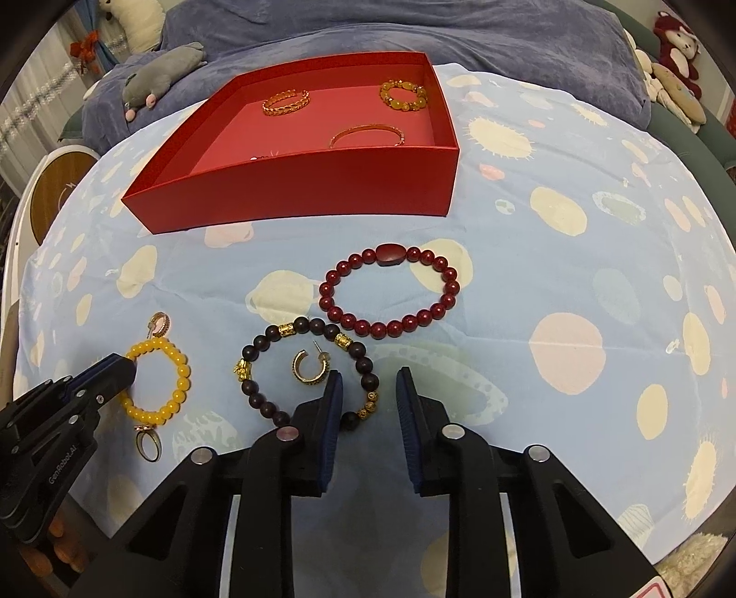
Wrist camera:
From the viewpoint of this photo, point (442, 517) is ten centimetres away.
From the viewpoint of this photo, point (320, 430) is eight centimetres away.
A straight line from point (320, 430) to point (165, 353) would be thirteen centimetres long.
Weighing point (224, 423) against point (279, 244) for camera distance, the nearer is point (224, 423).
The real-world distance between point (442, 517) and point (279, 244) is approximately seventeen centimetres.
The distance from the camera to point (165, 353) is fourteen centimetres.
The camera is separated from point (383, 426) by twelve centimetres.
Measured point to point, point (383, 426) and point (224, 423) are eight centimetres apart.
